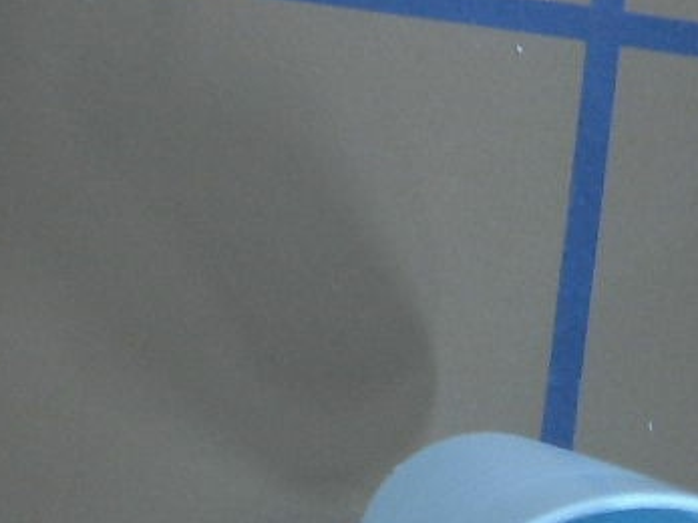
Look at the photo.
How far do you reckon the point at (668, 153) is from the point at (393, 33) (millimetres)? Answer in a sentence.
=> I'd say 87 mm.
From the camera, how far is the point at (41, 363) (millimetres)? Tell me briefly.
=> Roughly 261 mm.
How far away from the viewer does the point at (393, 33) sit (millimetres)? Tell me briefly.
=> Roughly 265 mm from the viewpoint.
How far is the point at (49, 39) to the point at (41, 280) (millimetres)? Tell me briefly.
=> Approximately 63 mm.
